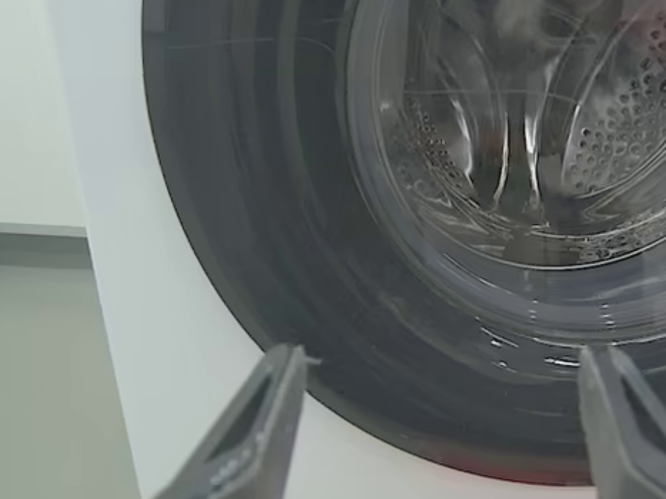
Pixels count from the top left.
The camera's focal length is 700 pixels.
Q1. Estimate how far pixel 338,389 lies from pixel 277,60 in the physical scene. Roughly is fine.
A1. 20 centimeters

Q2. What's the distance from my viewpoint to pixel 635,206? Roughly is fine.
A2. 45 centimeters

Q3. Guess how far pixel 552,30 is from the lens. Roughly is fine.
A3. 41 centimeters

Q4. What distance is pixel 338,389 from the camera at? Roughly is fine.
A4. 45 centimeters

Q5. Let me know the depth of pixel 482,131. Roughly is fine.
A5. 44 centimeters

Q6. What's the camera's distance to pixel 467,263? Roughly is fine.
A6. 45 centimeters

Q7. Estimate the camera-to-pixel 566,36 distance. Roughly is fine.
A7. 41 centimeters

